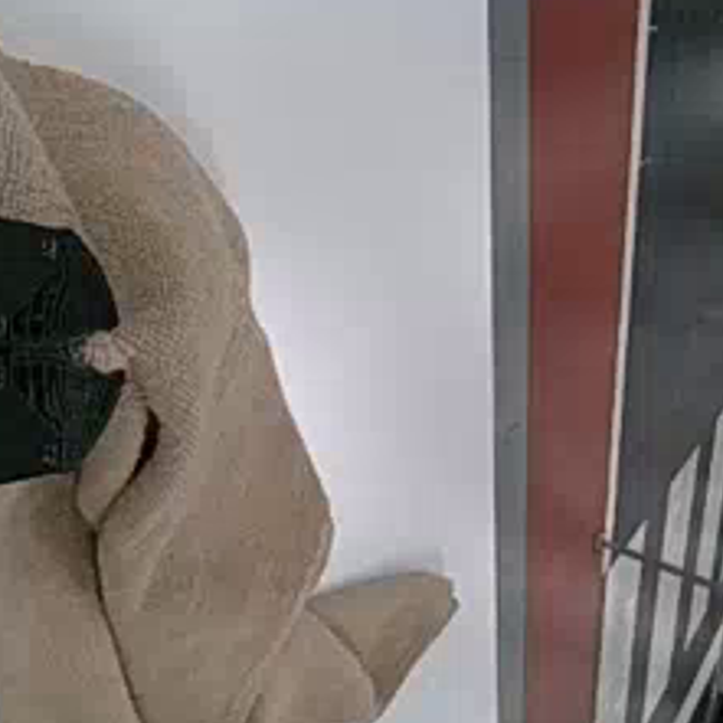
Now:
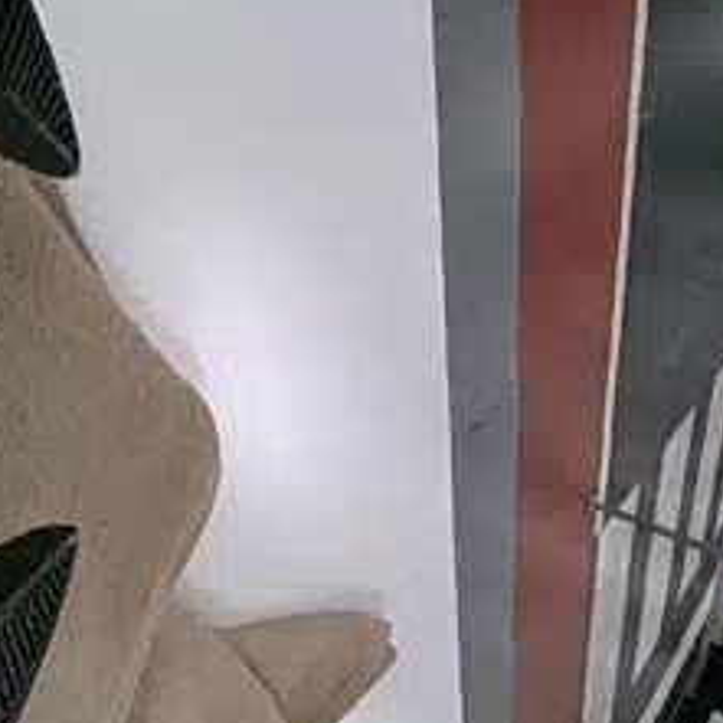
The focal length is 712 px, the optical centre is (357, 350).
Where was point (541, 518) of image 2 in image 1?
[550, 555]
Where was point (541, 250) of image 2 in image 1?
[549, 289]
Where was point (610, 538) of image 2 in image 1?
[617, 575]
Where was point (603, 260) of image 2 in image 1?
[608, 300]
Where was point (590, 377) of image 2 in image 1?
[596, 416]
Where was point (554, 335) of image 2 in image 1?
[561, 373]
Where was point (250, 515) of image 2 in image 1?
[337, 483]
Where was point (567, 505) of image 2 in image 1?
[575, 543]
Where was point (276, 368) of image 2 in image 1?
[364, 353]
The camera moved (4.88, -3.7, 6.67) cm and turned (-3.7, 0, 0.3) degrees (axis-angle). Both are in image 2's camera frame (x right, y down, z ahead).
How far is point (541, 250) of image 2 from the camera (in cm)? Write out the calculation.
In image 1: (549, 289)
Lens distortion: small
Corrected for the turn = (549, 289) rotated by (3.7, 0, -0.3) degrees = (550, 241)
Disparity in x = 550 - 541 = 9 px, too small to triangulate
Estimated depth ≈ 239.2 cm
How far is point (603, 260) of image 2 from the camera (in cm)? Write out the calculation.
In image 1: (608, 300)
Lens distortion: small
Corrected for the turn = (608, 300) rotated by (3.7, 0, -0.3) degrees = (609, 252)
Disparity in y = 252 - 260 = -8 px, too small to triangulate
Estimated depth ≈ 283.7 cm
